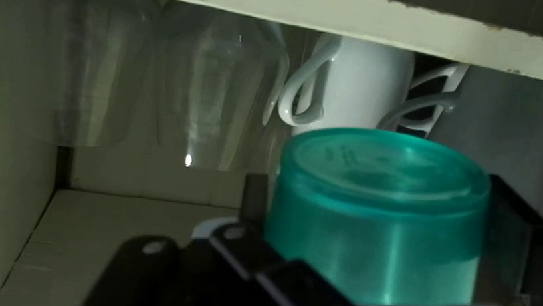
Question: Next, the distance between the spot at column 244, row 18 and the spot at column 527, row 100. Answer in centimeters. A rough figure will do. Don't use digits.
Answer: Eighteen centimetres

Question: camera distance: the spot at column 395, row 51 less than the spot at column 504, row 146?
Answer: No

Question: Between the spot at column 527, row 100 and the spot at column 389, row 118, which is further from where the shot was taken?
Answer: The spot at column 389, row 118

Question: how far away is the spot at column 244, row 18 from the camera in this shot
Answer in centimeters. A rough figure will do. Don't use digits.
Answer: Thirty-one centimetres

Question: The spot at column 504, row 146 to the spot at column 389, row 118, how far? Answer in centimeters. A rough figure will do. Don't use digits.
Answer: Eight centimetres

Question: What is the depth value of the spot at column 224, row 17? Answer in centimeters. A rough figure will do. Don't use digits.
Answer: Thirty-one centimetres

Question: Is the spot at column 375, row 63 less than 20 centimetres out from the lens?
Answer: No

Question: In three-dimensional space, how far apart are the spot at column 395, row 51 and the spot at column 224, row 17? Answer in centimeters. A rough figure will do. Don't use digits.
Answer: Twelve centimetres

